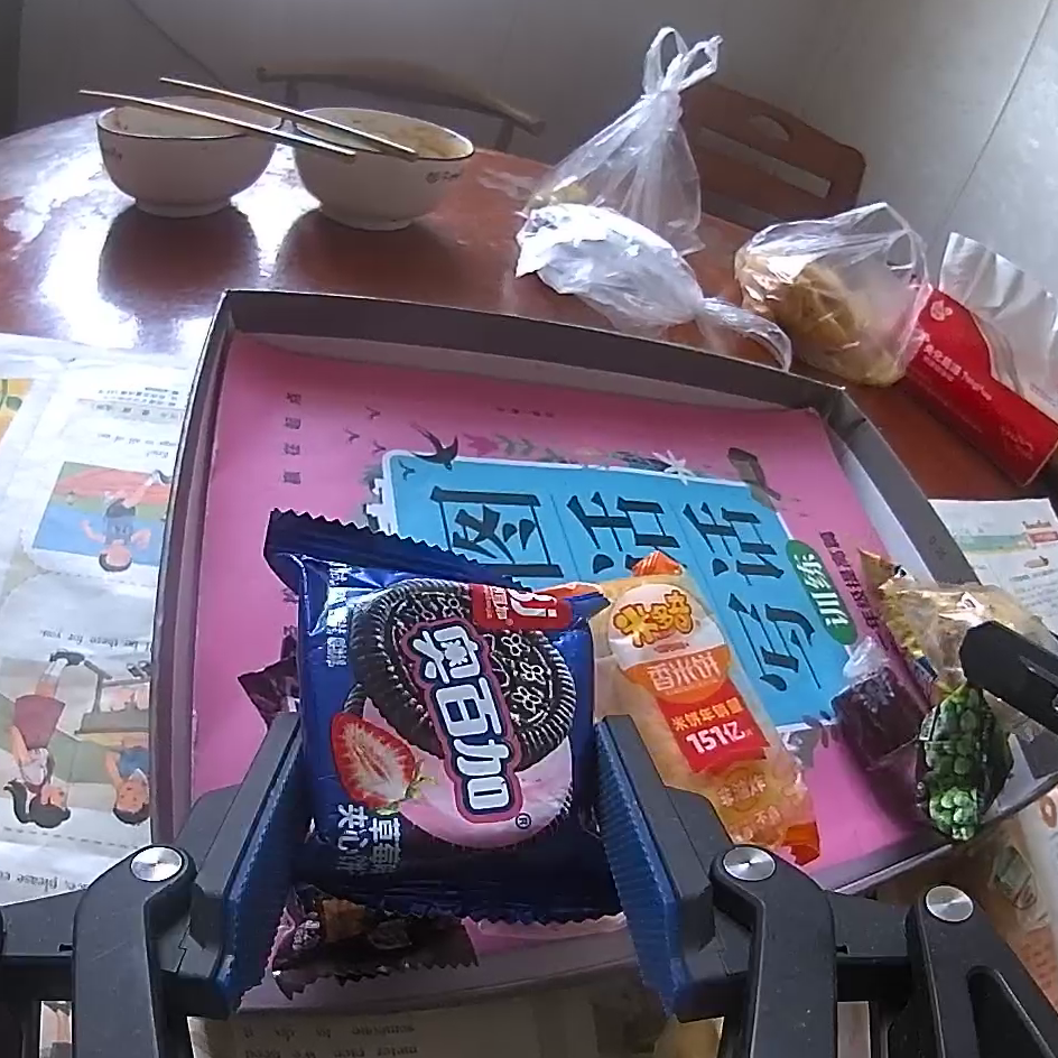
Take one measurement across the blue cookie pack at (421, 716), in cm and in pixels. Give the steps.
Physical size ≈ 4.8 cm
Edges: (302, 721), (591, 709)
Size in the image = √((591 - 302)² + (721 - 709)²) = 289 px
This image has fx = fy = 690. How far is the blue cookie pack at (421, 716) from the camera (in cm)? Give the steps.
Depth = focal length × physical size / size in the image = 690 × 4.8 / 289 = 11.5 cm
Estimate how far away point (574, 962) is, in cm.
11.6
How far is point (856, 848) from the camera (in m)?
0.174
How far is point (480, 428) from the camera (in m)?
0.257
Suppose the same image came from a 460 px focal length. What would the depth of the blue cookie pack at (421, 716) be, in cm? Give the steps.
Depth = focal length × physical size / size in the image = 460 × 4.8 / 289 = 7.6 cm
